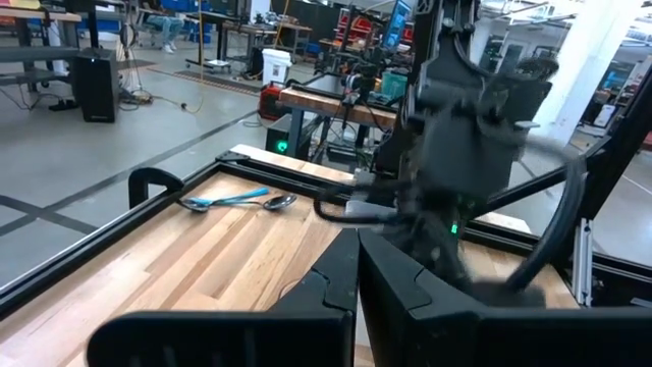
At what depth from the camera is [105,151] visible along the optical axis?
2662 millimetres

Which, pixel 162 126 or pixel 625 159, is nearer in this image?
pixel 625 159

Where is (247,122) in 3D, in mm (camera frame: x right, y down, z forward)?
(-971, -756, 3949)

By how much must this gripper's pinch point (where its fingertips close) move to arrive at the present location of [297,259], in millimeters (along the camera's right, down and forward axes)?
(-58, 98, 418)

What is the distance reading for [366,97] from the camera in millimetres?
1750

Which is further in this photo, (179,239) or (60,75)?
(60,75)

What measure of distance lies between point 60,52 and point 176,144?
1.469m

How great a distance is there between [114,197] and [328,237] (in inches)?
80.91

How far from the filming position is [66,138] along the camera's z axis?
2.733m

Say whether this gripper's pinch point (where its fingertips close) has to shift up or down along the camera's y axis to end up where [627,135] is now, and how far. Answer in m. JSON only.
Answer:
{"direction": "up", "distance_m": 0.104}

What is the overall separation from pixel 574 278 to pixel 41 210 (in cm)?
245.5

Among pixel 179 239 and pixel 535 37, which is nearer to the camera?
pixel 179 239

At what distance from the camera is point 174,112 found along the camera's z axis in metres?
3.797

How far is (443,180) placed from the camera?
0.222m

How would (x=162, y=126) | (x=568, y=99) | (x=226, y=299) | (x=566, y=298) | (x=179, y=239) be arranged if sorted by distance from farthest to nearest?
(x=568, y=99), (x=162, y=126), (x=566, y=298), (x=179, y=239), (x=226, y=299)

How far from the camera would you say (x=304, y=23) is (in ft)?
15.864

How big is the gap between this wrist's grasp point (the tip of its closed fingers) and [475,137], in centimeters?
15.9

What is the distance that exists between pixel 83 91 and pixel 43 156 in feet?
3.246

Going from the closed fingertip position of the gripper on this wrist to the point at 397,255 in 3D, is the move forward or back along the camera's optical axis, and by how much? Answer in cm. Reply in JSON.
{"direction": "back", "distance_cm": 2.7}

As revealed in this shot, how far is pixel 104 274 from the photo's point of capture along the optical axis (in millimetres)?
423

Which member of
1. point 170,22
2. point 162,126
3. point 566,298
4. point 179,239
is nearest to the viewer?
point 179,239

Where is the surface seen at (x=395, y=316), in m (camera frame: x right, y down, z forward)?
(0.013, 0.026, 0.066)

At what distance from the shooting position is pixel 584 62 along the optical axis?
4178 millimetres

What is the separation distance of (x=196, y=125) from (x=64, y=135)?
1.137 metres

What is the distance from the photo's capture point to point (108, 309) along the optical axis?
379 millimetres

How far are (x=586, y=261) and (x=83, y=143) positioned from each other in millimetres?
3320

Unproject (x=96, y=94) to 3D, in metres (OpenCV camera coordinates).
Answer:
(-2.223, -0.879, 3.130)
